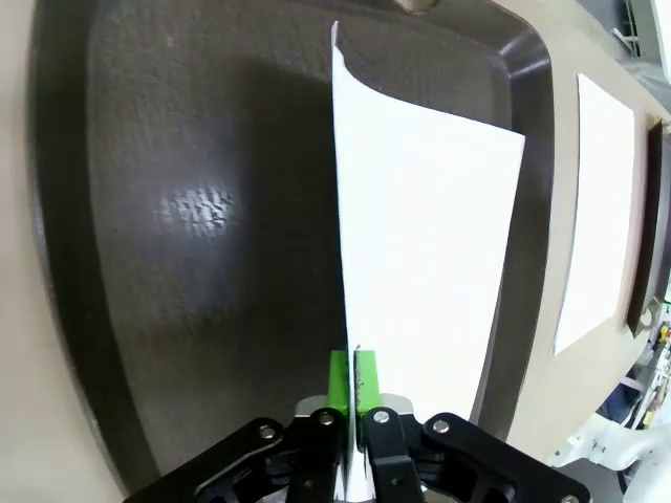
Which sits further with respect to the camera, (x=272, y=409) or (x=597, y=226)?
(x=597, y=226)

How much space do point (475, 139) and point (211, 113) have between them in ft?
0.501

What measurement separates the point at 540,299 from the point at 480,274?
0.061m

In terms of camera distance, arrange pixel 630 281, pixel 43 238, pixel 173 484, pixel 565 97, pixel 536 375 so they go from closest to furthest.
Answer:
pixel 173 484, pixel 43 238, pixel 565 97, pixel 536 375, pixel 630 281

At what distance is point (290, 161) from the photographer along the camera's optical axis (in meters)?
0.165

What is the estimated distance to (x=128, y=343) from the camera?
143mm

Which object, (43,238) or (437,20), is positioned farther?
(437,20)

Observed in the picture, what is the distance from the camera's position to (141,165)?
0.133m

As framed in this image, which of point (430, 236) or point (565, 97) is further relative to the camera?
point (565, 97)

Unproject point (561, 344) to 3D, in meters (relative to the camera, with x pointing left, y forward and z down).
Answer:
(-0.257, 0.369, 0.103)

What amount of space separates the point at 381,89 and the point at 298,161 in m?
0.058

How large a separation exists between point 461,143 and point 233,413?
195mm

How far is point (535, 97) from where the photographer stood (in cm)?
22.3

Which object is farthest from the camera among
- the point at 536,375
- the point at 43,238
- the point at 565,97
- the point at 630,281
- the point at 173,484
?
the point at 630,281

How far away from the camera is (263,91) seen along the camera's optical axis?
0.151 m

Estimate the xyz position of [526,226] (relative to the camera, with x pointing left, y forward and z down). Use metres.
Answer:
(-0.138, 0.249, -0.019)

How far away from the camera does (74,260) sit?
0.413 feet

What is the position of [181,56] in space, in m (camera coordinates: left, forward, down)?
(0.062, 0.130, -0.080)

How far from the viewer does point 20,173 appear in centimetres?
10.9

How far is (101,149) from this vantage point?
0.403 ft

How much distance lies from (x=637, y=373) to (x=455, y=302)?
104.97 inches

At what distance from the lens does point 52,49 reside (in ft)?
0.324

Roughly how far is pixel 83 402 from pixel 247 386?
0.081 m
